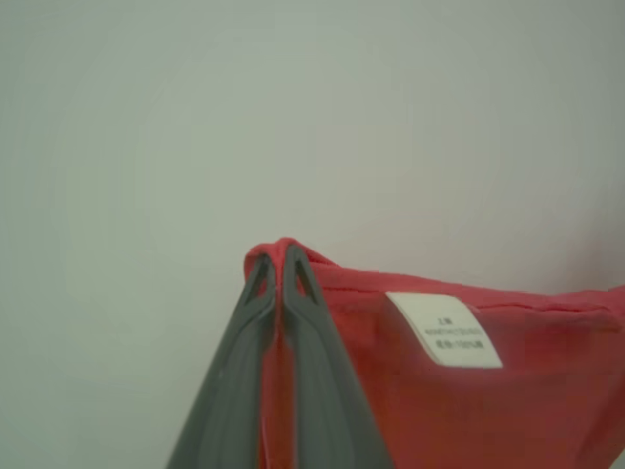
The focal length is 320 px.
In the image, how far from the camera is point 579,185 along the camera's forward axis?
1.500 ft

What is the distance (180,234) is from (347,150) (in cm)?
17.4

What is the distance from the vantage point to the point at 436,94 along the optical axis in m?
0.354

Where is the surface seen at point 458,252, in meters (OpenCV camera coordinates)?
(0.127, 0.016, 0.293)

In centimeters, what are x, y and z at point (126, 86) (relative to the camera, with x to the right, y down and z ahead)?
(-15.2, -12.2, 24.5)

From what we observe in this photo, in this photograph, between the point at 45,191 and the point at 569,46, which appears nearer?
the point at 45,191

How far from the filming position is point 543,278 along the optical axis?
1.087ft

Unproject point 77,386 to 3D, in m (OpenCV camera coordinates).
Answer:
(-0.155, 0.101, 0.185)

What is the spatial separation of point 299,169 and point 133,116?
0.138m

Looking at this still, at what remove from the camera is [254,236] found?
228 mm

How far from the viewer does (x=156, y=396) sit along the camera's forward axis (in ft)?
0.668

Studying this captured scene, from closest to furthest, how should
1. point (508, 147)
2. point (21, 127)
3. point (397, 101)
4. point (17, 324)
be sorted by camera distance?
point (17, 324), point (21, 127), point (397, 101), point (508, 147)

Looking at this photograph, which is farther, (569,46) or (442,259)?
(569,46)

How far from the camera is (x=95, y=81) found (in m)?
0.243

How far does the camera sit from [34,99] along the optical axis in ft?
0.760

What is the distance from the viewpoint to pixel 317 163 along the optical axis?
0.929 feet

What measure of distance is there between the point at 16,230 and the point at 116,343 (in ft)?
0.311

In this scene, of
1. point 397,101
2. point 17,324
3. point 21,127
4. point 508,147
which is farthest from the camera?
point 508,147

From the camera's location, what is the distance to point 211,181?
0.228 m

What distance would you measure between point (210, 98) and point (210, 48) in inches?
2.22

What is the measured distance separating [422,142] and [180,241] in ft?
0.855

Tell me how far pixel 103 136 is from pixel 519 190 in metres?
0.437

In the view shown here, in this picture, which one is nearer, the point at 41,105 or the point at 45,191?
the point at 45,191
